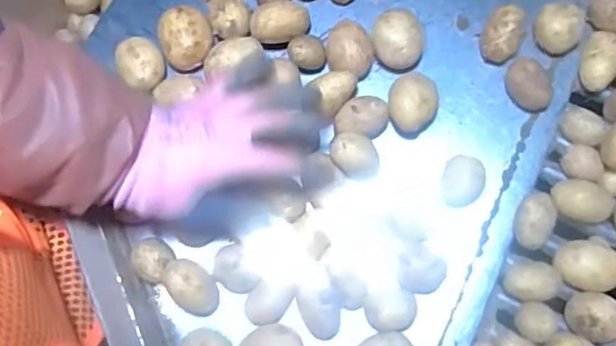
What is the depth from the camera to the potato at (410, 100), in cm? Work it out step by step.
Edges: (413, 72), (413, 136)
Real size across the line of sight ≈ 5.7 cm
Size in the image = 136 − 72 = 64 px
Focal length ≈ 560 px
Distance = focal length × real size ÷ size in the image = 560 × 5.7 ÷ 64 = 49.9 cm
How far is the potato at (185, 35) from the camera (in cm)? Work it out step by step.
Edges: (185, 5), (185, 72)
Real size across the line of sight ≈ 6.0 cm
Size in the image = 72 − 5 = 67 px
Distance = focal length × real size ÷ size in the image = 560 × 6.0 ÷ 67 = 50.1 cm
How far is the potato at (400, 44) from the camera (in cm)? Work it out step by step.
Edges: (396, 9), (396, 72)
Real size across the line of sight ≈ 5.8 cm
Size in the image = 72 − 9 = 63 px
Distance = focal length × real size ÷ size in the image = 560 × 5.8 ÷ 63 = 51.6 cm
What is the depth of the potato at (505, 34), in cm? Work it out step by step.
Edges: (512, 4), (492, 64)
Real size across the line of sight ≈ 5.9 cm
Size in the image = √((512 − 492)² + (64 − 4)²) = 63 px
Distance = focal length × real size ÷ size in the image = 560 × 5.9 ÷ 63 = 52.4 cm
